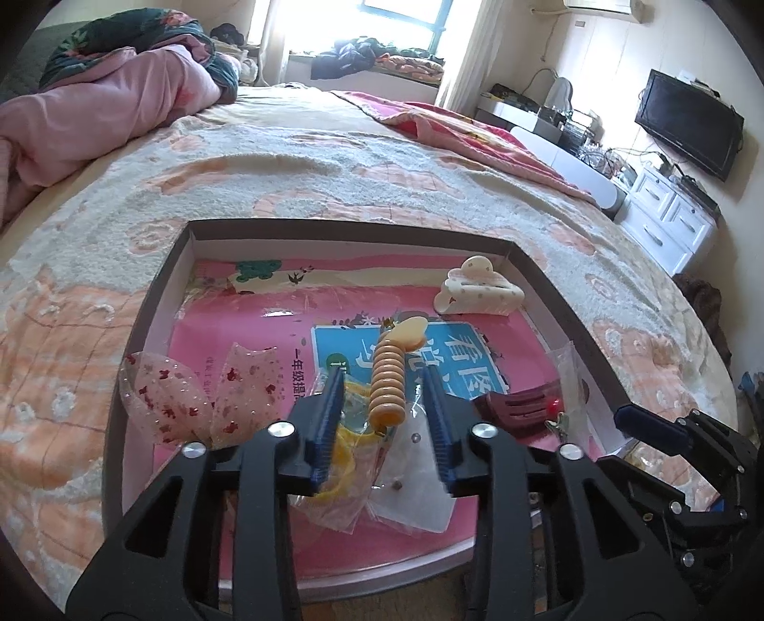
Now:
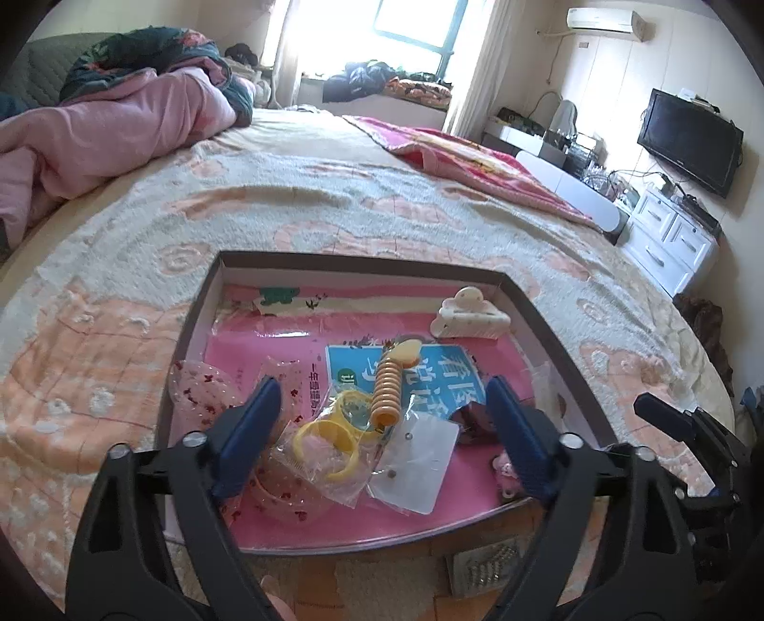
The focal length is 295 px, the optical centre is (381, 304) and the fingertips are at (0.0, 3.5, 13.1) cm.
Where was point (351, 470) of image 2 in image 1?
[347, 486]
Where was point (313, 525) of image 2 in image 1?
[302, 556]
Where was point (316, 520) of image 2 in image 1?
[305, 550]
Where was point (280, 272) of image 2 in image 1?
[259, 242]
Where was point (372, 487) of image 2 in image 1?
[373, 505]
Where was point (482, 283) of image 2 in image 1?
[489, 253]
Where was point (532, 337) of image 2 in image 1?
[547, 314]
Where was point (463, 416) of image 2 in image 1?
[479, 408]
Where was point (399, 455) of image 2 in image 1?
[405, 463]
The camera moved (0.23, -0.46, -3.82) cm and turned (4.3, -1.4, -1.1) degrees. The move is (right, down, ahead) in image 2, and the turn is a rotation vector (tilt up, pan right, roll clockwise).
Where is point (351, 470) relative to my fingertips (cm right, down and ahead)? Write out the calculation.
Same point in image 1: (347, 486)
Lens distortion: noticeable, but triangulation still works here
With the camera's turn undone = (347, 486) rotated by (-4.3, 1.4, 1.1) degrees = (349, 517)
Disparity in y = 517 − 470 = 47 px
Pixels from centre = 517 − 304 = 213 px
Depth = (focal length × move down − pixels from centre × move ahead) ÷ disparity = (295 × (-0.46) − 213 × (-3.82)) ÷ 47 = (-135.7 − (-813.66)) ÷ 47 = 677.96 ÷ 47 = 14.4 cm
Right of the camera ≈ -1.6 cm
Down from the camera ≈ 9.2 cm
From the fingertips = (right, down, depth) − fingertips = (-1.6, 9.2, 14.4) − (0.0, 3.5, 13.1) = (-1.6, 5.7, 1.3) cm
Between the fingers? no
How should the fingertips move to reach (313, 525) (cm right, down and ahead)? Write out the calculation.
Same point in image 1: (302, 556)
Lens distortion: too large to triangulate
Depth ≈ 11.9 cm
Right of the camera ≈ -3.5 cm
Down from the camera ≈ 11.6 cm
From the fingertips = (right, down, depth) − fingertips = (-3.5, 11.6, 11.9) − (0.0, 3.5, 13.1) = (-3.5, 8.1, -1.2) cm
Between the fingers? no
